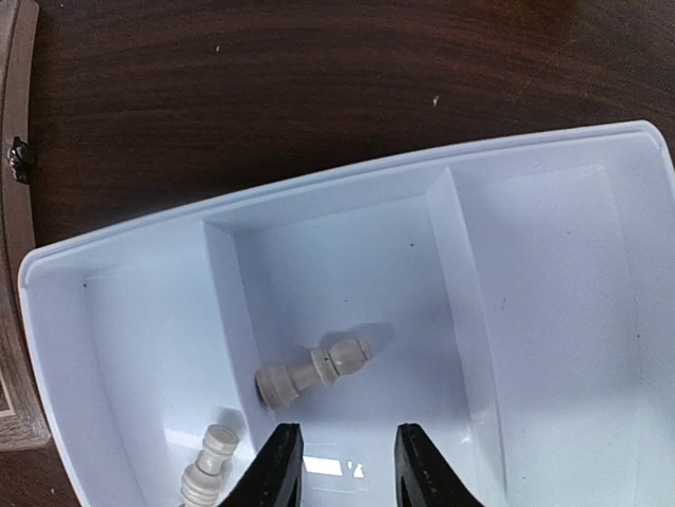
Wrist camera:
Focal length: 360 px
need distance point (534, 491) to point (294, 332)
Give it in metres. 0.141 meters.
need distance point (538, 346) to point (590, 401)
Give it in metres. 0.047 meters.
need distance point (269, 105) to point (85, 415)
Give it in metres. 0.155 meters.
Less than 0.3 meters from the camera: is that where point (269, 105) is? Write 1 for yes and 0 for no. 1
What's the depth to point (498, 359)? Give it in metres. 0.135 meters.
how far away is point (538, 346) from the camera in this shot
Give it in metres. 0.136 meters.
